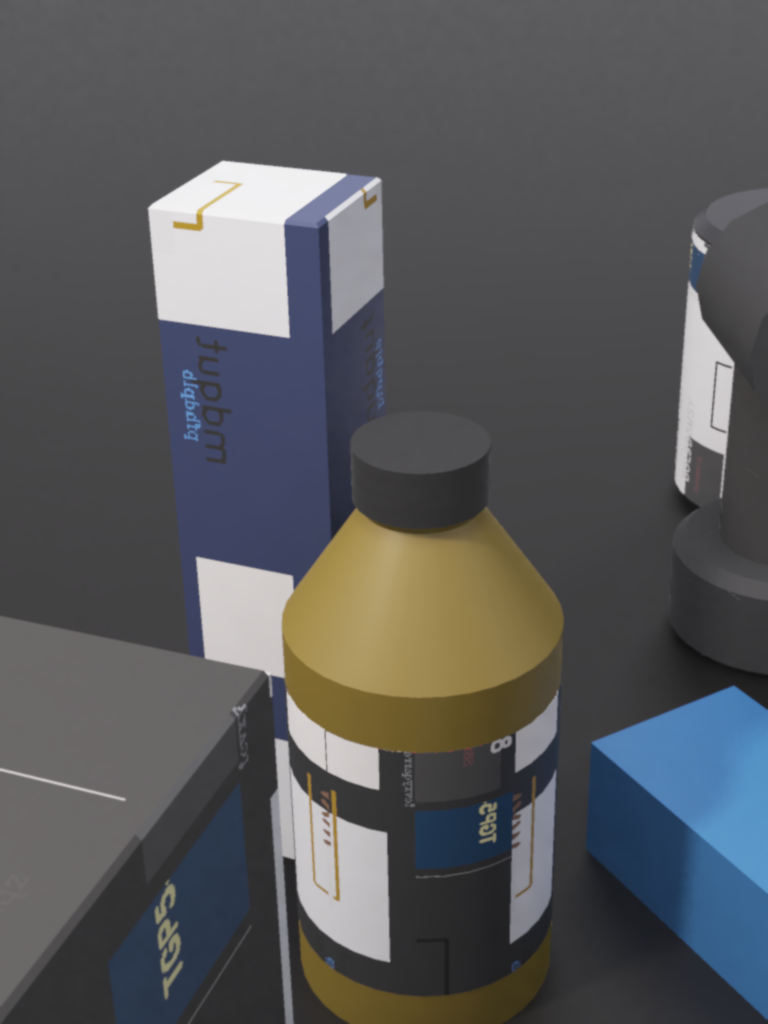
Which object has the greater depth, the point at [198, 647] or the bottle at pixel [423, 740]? In terms of distance to the camera, between the point at [198, 647] and the bottle at pixel [423, 740] the larger belongs to the point at [198, 647].
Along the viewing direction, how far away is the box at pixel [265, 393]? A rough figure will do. The box at pixel [265, 393] is at a depth of 38 centimetres.
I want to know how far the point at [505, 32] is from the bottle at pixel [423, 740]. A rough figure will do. The bottle at pixel [423, 740] lies at a distance from the point at [505, 32] of about 107 centimetres.
